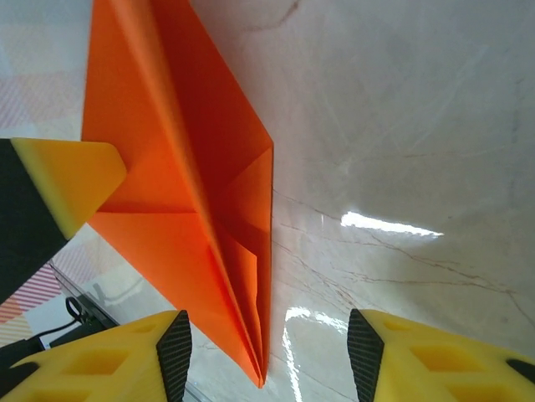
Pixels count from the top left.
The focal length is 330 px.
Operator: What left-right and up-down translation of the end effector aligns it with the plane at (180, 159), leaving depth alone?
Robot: 3.4 centimeters left / 3.1 centimeters up
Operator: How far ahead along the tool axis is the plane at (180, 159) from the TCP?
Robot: Approximately 5.4 centimeters
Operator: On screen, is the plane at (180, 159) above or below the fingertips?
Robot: Above
